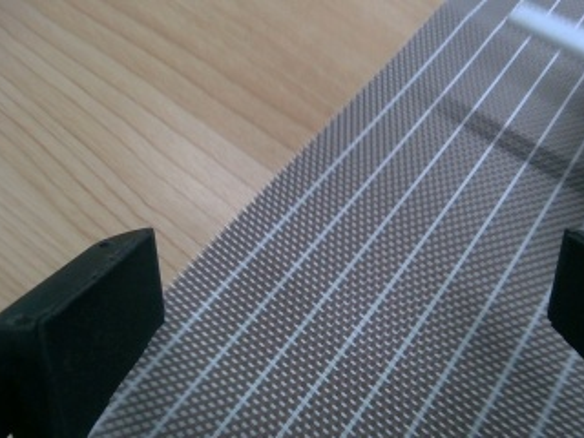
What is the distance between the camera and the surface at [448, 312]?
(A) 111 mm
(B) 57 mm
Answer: (A)
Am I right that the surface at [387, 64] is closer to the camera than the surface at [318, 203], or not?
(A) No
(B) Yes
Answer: (A)
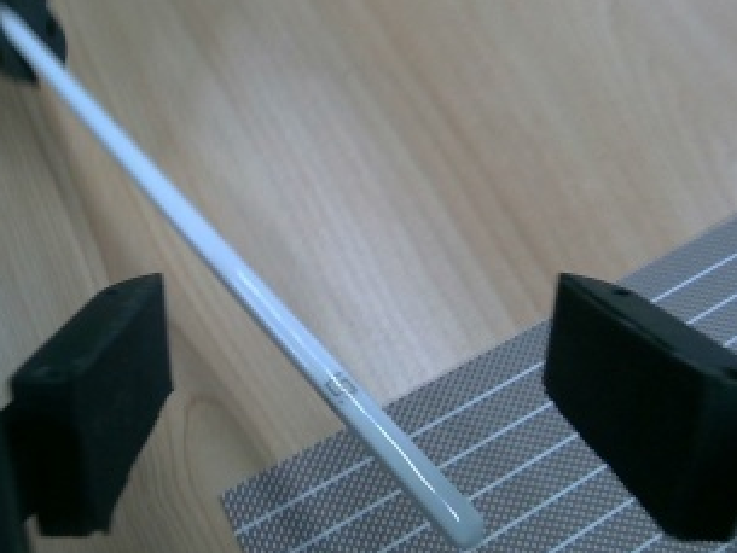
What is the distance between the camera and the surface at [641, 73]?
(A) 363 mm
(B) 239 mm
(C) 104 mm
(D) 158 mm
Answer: (B)
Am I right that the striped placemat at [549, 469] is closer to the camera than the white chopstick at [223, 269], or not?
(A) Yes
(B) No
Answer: (B)
